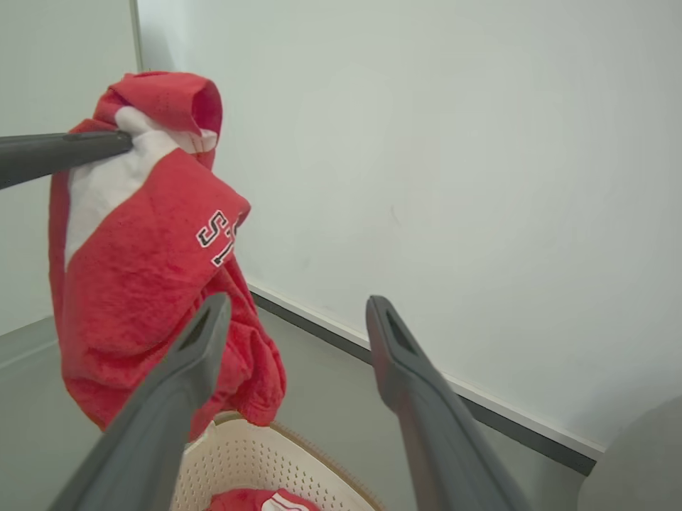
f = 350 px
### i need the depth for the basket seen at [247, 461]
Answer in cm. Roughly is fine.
47

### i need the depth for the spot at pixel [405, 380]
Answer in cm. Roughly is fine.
8

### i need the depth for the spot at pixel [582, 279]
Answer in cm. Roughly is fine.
54

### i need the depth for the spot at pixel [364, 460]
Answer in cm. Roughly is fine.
60

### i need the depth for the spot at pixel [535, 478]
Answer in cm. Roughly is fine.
60

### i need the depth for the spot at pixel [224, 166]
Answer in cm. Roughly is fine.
90

